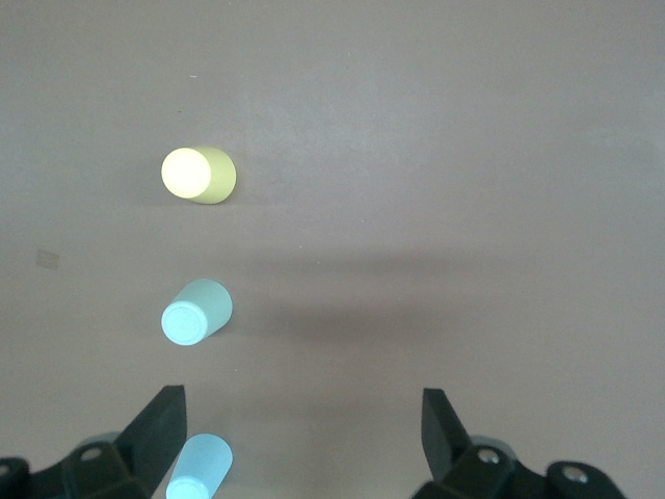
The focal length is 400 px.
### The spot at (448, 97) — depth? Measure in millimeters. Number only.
523

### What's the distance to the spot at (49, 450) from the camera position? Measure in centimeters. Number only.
60.0

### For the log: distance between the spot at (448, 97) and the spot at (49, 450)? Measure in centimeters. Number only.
76.9

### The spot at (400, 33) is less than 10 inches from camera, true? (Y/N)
N

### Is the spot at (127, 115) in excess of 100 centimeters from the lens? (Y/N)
N

